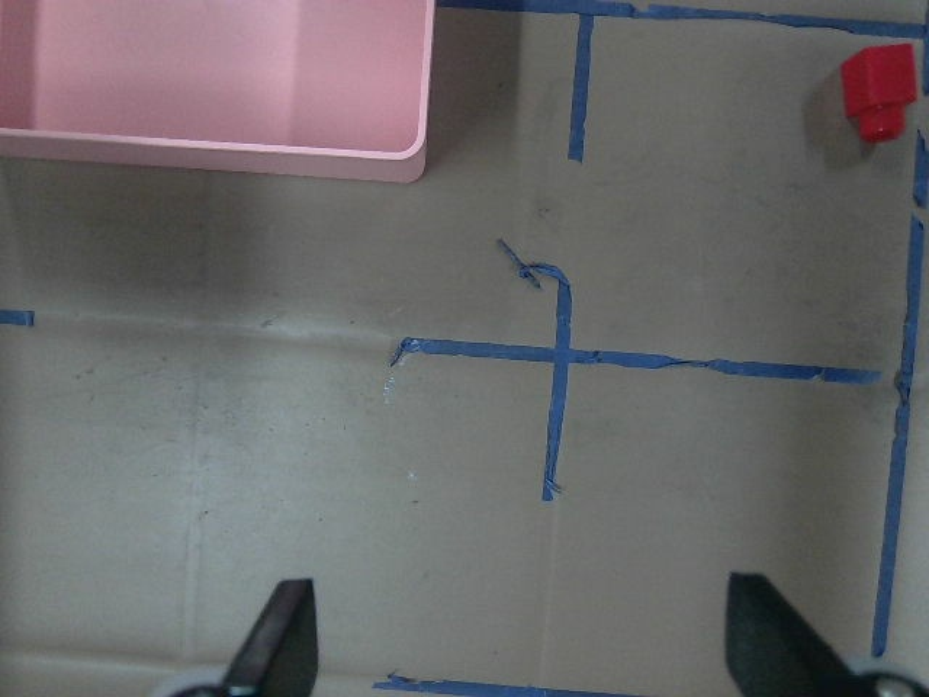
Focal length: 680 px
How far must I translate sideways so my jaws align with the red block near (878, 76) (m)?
right by 0.251 meters
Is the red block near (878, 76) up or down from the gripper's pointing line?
up
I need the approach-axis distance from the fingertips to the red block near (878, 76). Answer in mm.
295 millimeters
